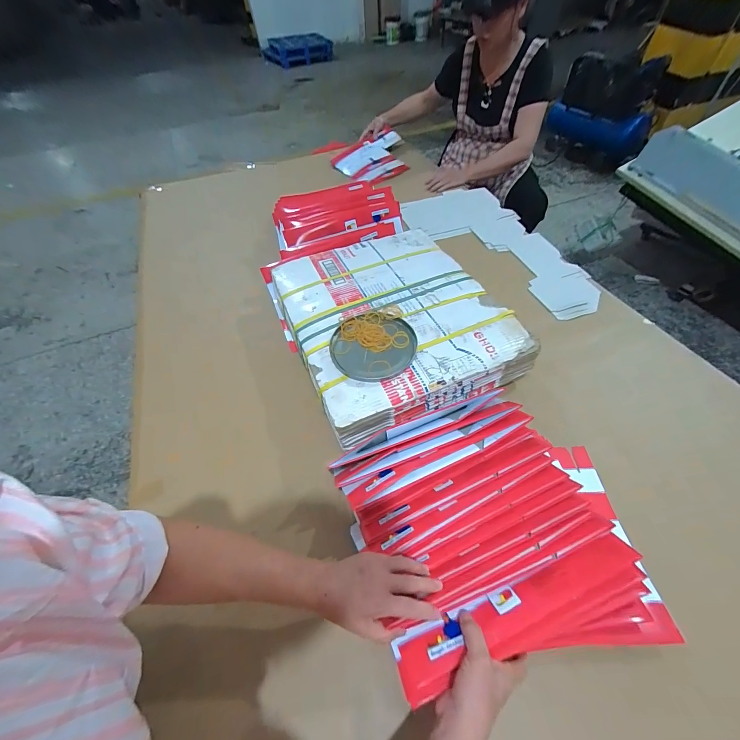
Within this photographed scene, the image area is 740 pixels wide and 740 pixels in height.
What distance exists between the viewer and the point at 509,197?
1.31 metres

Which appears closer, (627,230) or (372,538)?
(372,538)

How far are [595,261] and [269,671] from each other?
96.92 inches

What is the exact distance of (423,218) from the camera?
3.814 ft

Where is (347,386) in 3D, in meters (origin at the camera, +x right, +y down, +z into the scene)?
(-0.041, 0.030, 0.605)

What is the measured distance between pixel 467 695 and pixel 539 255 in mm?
1039

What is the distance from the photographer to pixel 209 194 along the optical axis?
1365mm

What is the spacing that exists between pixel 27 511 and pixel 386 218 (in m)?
0.96

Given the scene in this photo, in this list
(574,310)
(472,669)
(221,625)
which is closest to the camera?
(472,669)

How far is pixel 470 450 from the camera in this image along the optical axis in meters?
0.56

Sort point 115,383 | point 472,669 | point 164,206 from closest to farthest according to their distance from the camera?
point 472,669 < point 164,206 < point 115,383

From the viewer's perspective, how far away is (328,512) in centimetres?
58.8

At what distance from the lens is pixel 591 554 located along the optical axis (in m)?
0.46

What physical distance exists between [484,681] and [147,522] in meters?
0.40

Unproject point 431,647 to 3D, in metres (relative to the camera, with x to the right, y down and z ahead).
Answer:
(0.076, 0.344, 0.408)

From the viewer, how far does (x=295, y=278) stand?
0.81 m

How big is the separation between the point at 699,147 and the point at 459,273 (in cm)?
155.5

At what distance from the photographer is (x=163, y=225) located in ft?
4.12

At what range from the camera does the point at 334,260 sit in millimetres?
839

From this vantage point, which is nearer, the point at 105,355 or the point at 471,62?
the point at 471,62

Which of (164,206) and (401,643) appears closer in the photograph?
(401,643)

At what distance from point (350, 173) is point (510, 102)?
25.77 inches

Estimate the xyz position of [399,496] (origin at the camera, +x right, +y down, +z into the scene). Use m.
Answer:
(0.047, 0.207, 0.538)
